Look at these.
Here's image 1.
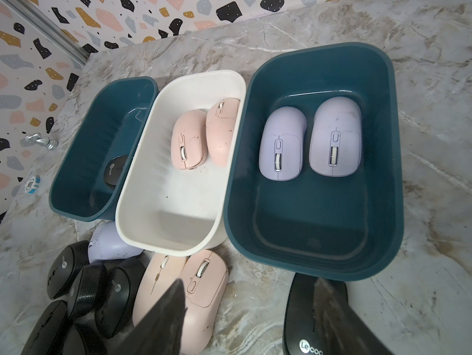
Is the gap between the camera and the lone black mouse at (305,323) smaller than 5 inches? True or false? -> False.
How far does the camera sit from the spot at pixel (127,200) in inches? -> 11.5 inches.
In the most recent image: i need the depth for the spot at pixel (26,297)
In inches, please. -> Approximately 15.4 inches.
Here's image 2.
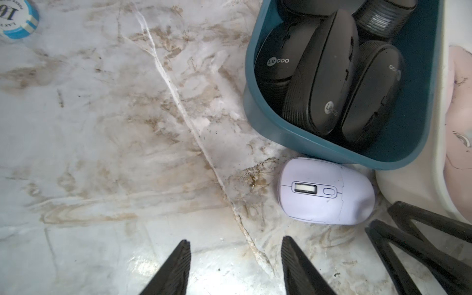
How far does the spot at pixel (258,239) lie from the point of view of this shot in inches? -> The depth is 6.7 inches.
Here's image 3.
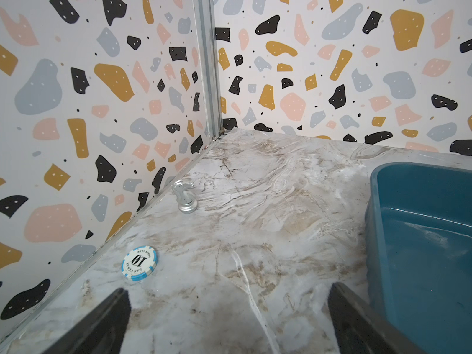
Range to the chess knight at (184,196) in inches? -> 10.9 inches, roughly.
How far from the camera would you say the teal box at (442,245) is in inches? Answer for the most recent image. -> Looks like 9.0 inches.
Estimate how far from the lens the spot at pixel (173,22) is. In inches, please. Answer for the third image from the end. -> Approximately 19.8 inches.
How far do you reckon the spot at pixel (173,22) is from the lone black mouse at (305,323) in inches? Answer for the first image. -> It's about 24.5 inches.
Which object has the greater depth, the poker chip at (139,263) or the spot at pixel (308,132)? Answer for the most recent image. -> Looks like the spot at pixel (308,132).
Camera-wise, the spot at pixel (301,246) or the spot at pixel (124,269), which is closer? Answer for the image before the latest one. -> Closer: the spot at pixel (124,269)
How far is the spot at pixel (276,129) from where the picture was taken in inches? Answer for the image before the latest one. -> That's 5.1 inches.
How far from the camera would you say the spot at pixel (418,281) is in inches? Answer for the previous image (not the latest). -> About 7.6 inches from the camera.
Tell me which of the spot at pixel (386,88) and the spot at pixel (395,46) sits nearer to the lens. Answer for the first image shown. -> It looks like the spot at pixel (386,88) is nearer.
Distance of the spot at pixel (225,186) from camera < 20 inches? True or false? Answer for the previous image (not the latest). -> True.
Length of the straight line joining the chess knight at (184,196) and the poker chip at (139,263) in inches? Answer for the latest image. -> Looks like 3.8 inches.
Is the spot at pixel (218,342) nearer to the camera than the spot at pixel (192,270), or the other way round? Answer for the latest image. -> Closer: the spot at pixel (218,342)
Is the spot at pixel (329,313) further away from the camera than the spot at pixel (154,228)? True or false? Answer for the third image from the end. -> False.
